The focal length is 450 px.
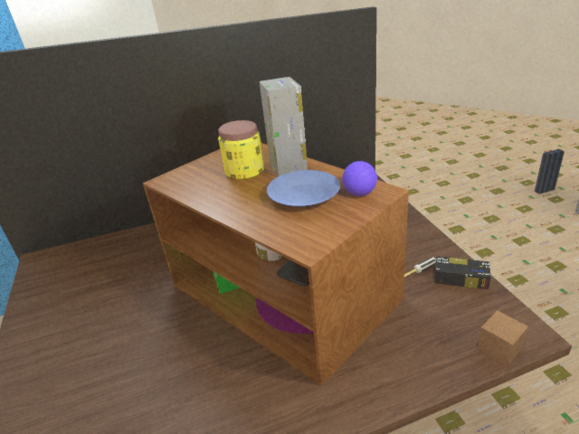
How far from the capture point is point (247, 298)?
107.2cm

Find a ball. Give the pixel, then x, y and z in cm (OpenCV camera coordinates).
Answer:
(359, 178), at (13.0, -7.1, 82.4)

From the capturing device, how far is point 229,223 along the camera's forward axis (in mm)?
829

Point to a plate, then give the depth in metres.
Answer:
[303, 188], 0.906 metres

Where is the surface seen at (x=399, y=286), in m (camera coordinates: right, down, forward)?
(0.243, 0.154, 0.981)

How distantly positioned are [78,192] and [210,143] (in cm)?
38.4

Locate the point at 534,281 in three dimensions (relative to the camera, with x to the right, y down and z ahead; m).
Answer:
(1.179, 0.313, 2.085)

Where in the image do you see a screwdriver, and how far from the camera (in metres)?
[422,266], 1.085 metres

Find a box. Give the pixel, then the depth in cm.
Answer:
(284, 125), 90.3 cm

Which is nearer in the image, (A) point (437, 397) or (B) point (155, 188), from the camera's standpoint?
(A) point (437, 397)

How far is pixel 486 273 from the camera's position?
1.009m

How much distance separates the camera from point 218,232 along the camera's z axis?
1064mm

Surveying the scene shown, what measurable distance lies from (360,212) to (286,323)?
0.317 meters

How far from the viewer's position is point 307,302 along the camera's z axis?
83.7cm

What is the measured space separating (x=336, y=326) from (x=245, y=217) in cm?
26.1

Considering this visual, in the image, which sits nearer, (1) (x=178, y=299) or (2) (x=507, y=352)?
(2) (x=507, y=352)

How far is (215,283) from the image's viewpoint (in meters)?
1.132

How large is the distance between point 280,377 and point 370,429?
0.658 feet

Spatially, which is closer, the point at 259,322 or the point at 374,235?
the point at 374,235

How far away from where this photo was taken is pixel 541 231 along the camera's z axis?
240.5 cm

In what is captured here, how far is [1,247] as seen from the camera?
2119 mm
